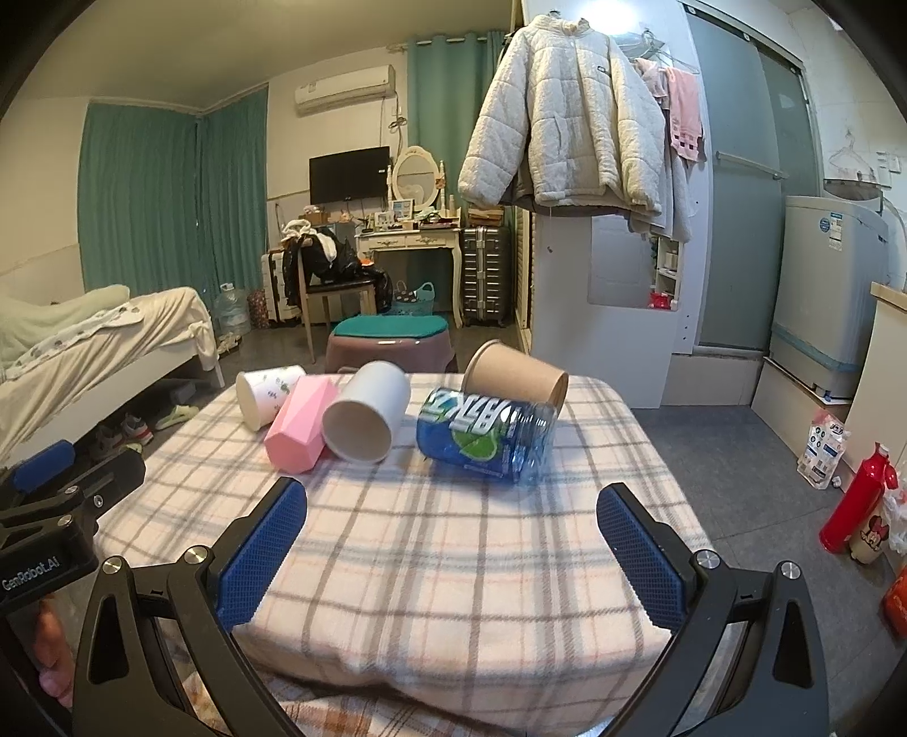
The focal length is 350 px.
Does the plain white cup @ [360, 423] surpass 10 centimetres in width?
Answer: No.
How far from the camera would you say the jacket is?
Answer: 76.3 centimetres.
